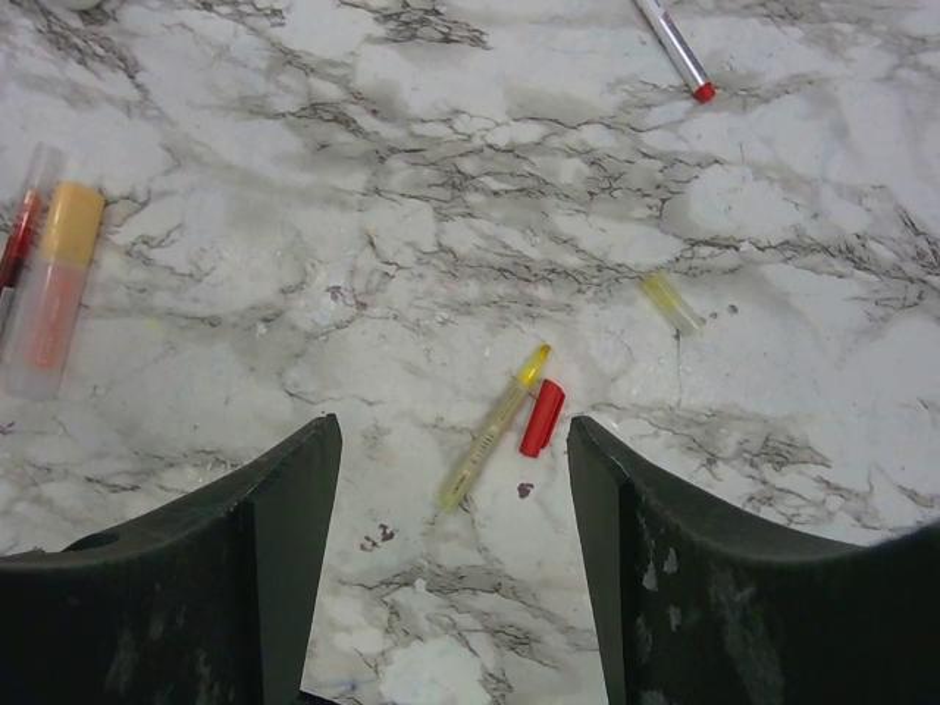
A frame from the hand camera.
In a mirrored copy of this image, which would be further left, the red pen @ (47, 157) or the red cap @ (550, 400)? The red cap
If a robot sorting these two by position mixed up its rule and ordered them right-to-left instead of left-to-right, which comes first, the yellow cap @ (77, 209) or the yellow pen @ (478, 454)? The yellow pen
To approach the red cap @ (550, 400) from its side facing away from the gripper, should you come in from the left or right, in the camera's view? Right
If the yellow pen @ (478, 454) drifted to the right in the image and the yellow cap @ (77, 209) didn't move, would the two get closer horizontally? No
